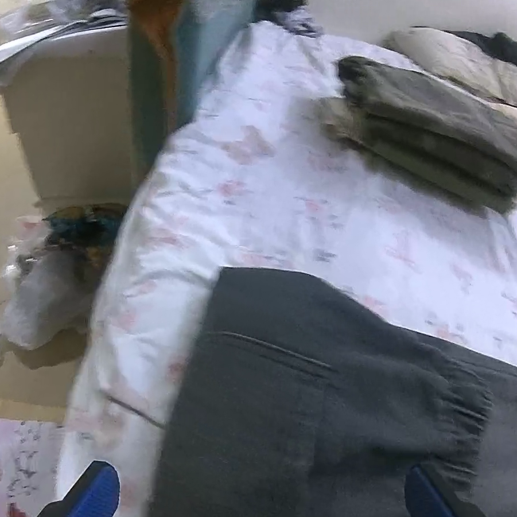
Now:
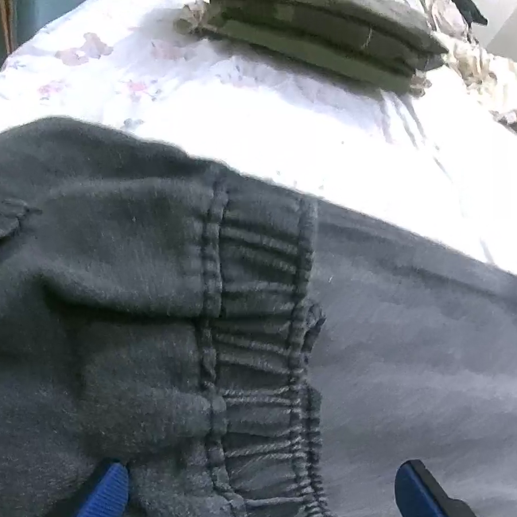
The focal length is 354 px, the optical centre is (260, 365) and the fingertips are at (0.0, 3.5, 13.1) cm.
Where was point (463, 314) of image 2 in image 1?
out of view
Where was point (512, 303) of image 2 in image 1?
out of view
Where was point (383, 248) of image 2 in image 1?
[501, 384]
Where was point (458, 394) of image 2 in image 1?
out of view
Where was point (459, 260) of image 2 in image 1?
out of view
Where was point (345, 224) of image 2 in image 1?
[483, 370]
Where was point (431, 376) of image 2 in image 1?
out of view
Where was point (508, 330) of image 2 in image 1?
out of view
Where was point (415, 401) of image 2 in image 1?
[509, 495]
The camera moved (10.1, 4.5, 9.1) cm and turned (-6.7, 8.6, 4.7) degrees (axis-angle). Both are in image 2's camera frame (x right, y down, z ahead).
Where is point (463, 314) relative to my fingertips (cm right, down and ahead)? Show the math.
Match in image 1: out of view, so can't triangulate
Depth ≈ 22.4 cm
Right of the camera ≈ 14.7 cm
Down from the camera ≈ -3.6 cm
From the fingertips = (right, down, depth) - fingertips = (14.7, -3.6, 22.4) - (0.0, 3.5, 13.1) = (14.7, -7.1, 9.3) cm
Between the fingers? no
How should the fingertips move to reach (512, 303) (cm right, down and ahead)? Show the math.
Match in image 1: out of view, so can't triangulate
Depth ≈ 24.2 cm
Right of the camera ≈ 21.5 cm
Down from the camera ≈ -5.3 cm
From the fingertips = (right, down, depth) - fingertips = (21.5, -5.3, 24.2) - (0.0, 3.5, 13.1) = (21.5, -8.8, 11.1) cm
Between the fingers? no
